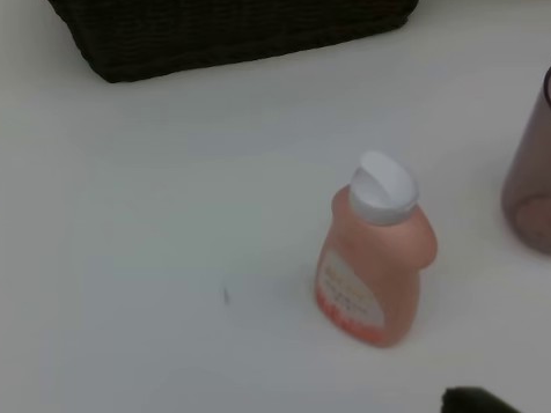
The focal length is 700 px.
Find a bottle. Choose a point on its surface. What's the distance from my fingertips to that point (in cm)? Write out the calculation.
Where the fingertips would meet: at (214, 412), depth ≈ 12.4 cm
Bottle: at (373, 265), depth ≈ 31.8 cm
Forward = object depth − fingertip depth = 31.8 − 12.4 = 19.4 cm
Right of the fingertips ≈ 7.7 cm
Down from the fingertips ≈ -1.9 cm
Distance = √(forward² + right² + down²) = √(19.4² + 7.7² + (-1.9)²) = 21.0 cm
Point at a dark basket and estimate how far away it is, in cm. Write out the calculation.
Position in the image: (222, 19)
Edge pixels: (64, 21), (406, 21)
Span in pixels = 406 − 64 = 342 px
Actual span ≈ 24.4 cm
Depth = focal length × actual span / span in pixels = 700 × 24.4 / 342 = 49.9 cm
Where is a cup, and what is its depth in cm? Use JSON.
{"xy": [535, 181], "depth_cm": 36.3}
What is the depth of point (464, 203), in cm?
42.4
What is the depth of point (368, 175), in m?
0.294
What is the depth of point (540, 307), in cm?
38.0
